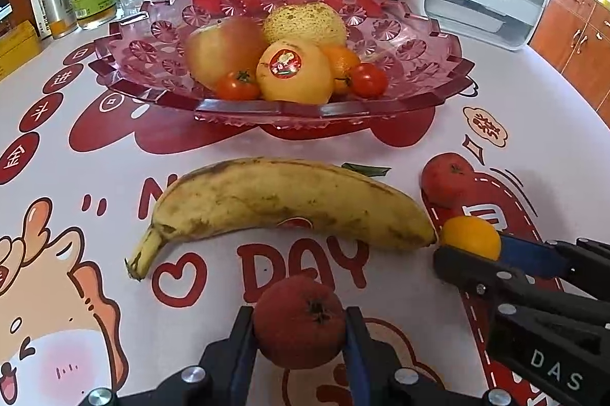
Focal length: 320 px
**Which of the dark red fruit at (299, 322) or the banana could the wrist camera touch with a longer straight move?
A) the dark red fruit
B) the banana**
B)

**Numbering the items starting from the image's right edge, which gets number 1, the banana or the small orange at (471, 237)?
A) the banana
B) the small orange**
B)

**Towing the banana and the dark red fruit at (299, 322) away from the lens together, is the dark red fruit at (299, 322) the trailing one?
A) no
B) yes**
B)

**Turn the image a quarter turn anticlockwise: which of the dark red fruit at (299, 322) or the banana is then nearer the left-hand edge?
A) the banana
B) the dark red fruit**
A)

**If y counts upward from the bottom of the image, does max(y of the banana, y of the dark red fruit at (299, 322)) equal the y of the banana?
A) yes
B) no**
A)

